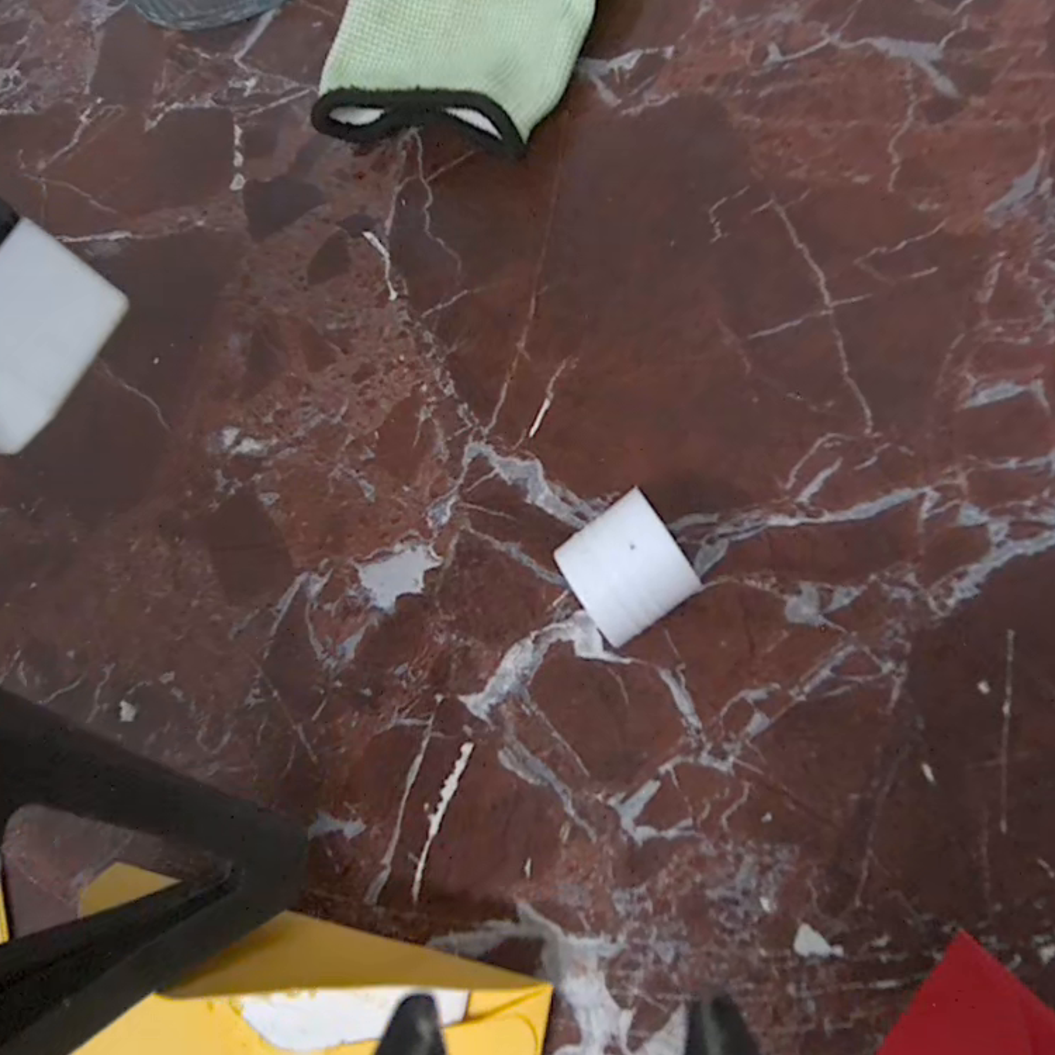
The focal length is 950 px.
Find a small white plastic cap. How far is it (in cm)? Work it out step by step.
Location: (632, 577)
Edge pixels: (593, 521), (658, 618)
Size in the image = sqrt((658 - 593)^2 + (618 - 521)^2) = 117 px
True size: about 2.3 cm
Depth = focal length * true size / size in the image = 950 * 2.3 / 117 = 18.7 cm
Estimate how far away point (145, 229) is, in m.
0.313
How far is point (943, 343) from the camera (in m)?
0.211
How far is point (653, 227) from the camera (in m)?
0.249
